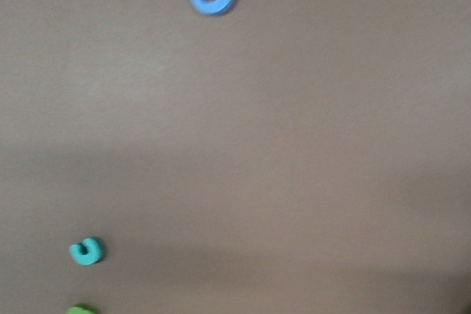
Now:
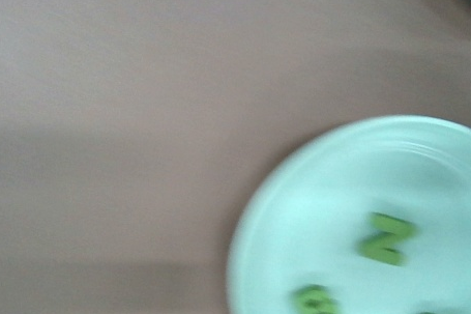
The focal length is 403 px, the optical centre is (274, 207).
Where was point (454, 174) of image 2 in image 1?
out of view
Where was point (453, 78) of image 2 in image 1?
out of view
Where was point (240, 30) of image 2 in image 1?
[429, 182]
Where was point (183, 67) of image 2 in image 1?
[382, 206]
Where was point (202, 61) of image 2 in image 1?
[397, 202]
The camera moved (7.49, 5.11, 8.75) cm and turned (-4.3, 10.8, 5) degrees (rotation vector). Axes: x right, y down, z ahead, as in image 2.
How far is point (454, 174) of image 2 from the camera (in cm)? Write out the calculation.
In image 1: out of view, so can't triangulate
Depth by eye ≈ 24.6 cm
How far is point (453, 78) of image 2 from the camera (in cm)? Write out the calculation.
In image 1: out of view, so can't triangulate
Depth by eye ≈ 24.3 cm
